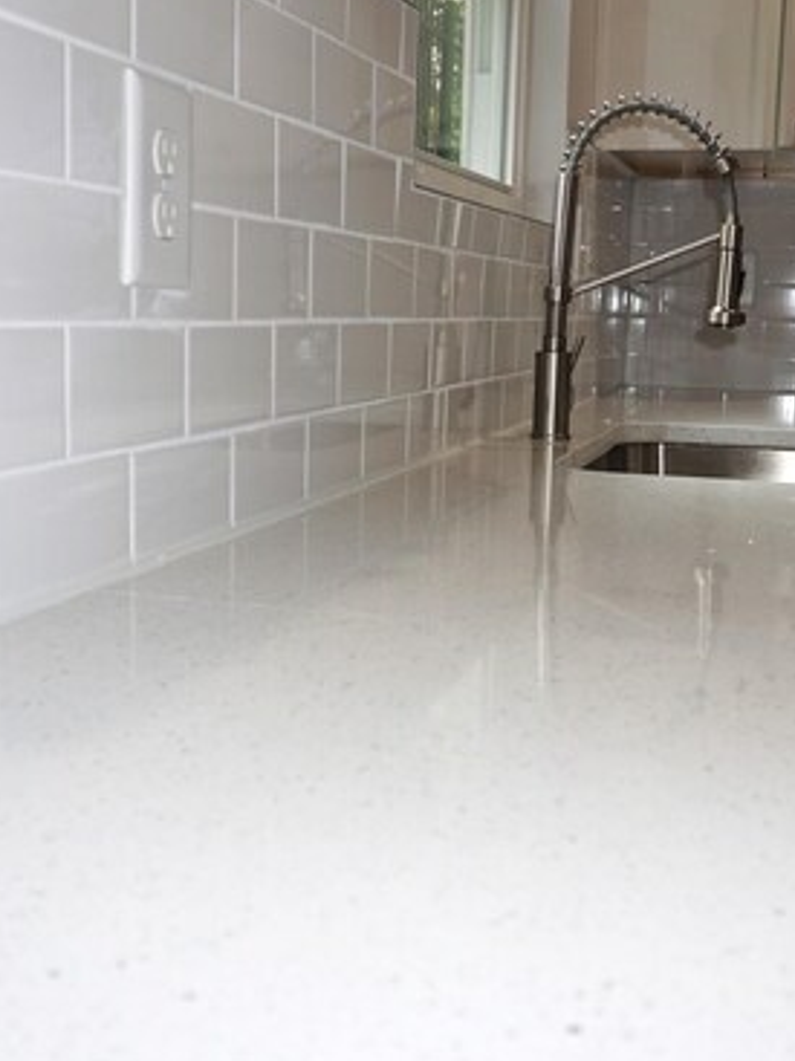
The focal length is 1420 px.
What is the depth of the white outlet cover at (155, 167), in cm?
93.3
